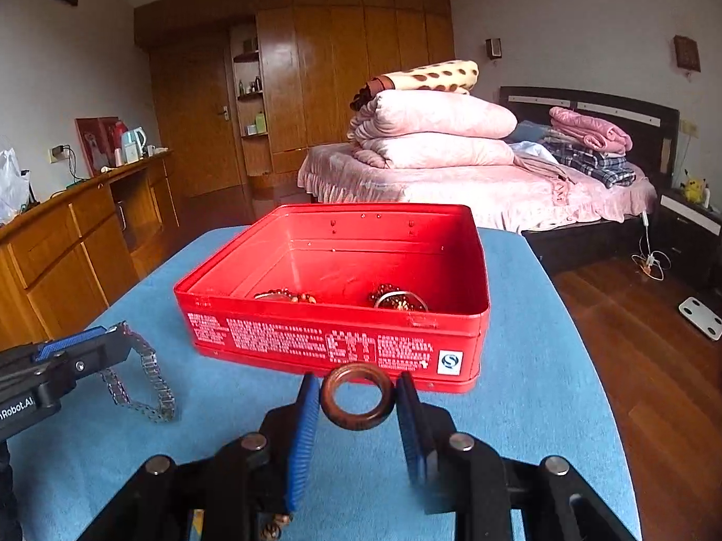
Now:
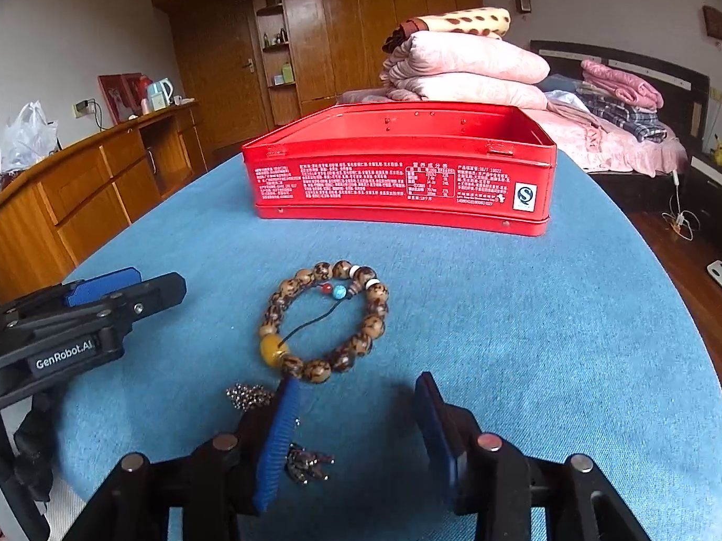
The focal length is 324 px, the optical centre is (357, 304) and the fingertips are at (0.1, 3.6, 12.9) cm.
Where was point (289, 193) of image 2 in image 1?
[221, 340]
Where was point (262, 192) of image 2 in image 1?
[197, 334]
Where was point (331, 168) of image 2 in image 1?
[255, 326]
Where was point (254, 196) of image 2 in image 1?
[191, 333]
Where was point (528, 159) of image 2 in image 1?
[453, 330]
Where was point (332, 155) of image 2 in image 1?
[255, 316]
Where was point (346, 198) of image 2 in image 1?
[272, 354]
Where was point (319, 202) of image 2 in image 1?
[249, 353]
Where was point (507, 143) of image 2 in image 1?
[430, 316]
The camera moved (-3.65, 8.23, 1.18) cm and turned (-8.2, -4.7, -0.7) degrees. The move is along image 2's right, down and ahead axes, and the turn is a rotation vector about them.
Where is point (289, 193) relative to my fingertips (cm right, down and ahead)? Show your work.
Same point in image 1: (221, 340)
Lens distortion: too large to triangulate
Depth by eye ≈ 24.8 cm
Right of the camera ≈ -5.6 cm
Down from the camera ≈ -9.1 cm
Offset = (right, down, depth) − fingertips = (-5.6, -9.1, 24.8) − (0.1, 3.6, 12.9) = (-5.7, -12.7, 11.9) cm
Would the fingertips close on that exact spot? no
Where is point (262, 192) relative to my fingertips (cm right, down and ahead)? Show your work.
Same point in image 1: (197, 334)
Lens distortion: too large to triangulate
Depth by eye ≈ 25.5 cm
Right of the camera ≈ -8.1 cm
Down from the camera ≈ -9.5 cm
Offset = (right, down, depth) − fingertips = (-8.1, -9.5, 25.5) − (0.1, 3.6, 12.9) = (-8.2, -13.1, 12.6) cm
Would the fingertips close on that exact spot? no
